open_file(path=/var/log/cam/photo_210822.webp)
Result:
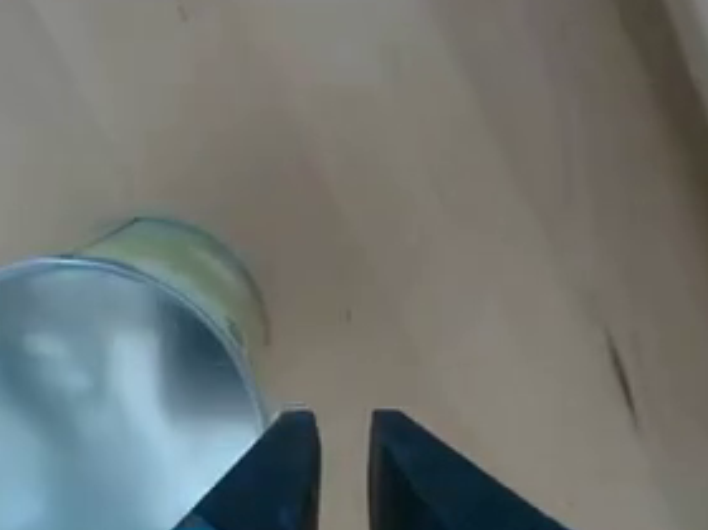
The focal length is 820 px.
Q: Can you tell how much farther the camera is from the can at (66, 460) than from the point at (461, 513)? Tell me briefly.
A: 7.8 centimetres.
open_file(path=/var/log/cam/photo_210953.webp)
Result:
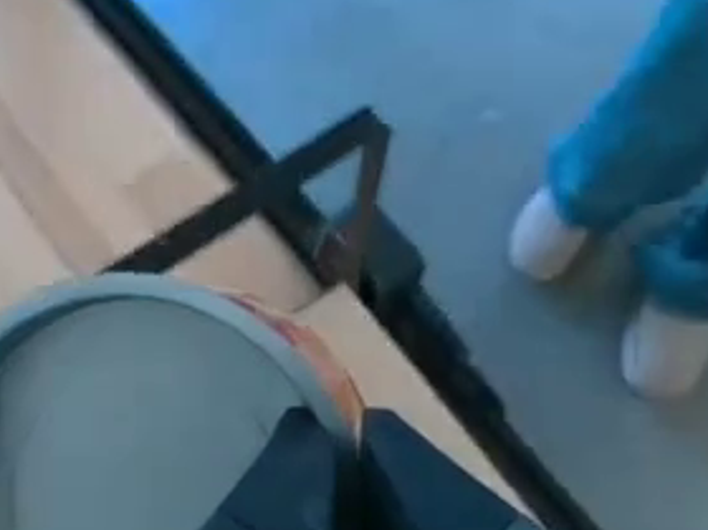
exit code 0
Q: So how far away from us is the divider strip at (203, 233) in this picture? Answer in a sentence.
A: Its depth is about 22.9 centimetres.
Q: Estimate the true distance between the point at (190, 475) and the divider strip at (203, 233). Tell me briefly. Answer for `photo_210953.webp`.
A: roughly 12.7 centimetres
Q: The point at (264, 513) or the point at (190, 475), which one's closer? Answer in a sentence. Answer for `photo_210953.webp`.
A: The point at (264, 513) is in front.
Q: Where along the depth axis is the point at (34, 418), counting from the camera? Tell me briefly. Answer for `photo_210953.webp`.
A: Somewhere near 11.0 centimetres.
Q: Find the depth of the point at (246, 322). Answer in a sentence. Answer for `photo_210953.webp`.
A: The camera is 10.5 centimetres from the point at (246, 322).
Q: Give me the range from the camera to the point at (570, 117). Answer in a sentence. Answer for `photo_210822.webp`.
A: It's roughly 23.4 centimetres from the lens.
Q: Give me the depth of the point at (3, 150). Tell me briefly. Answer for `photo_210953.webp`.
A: Roughly 43.8 centimetres from the viewpoint.
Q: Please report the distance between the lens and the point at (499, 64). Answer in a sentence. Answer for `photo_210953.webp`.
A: Its depth is about 145.6 centimetres.
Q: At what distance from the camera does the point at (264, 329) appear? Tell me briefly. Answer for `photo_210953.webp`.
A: Estimated at 10.4 centimetres.
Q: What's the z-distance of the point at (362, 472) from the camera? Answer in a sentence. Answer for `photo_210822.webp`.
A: The point at (362, 472) sits about 24.1 centimetres away.
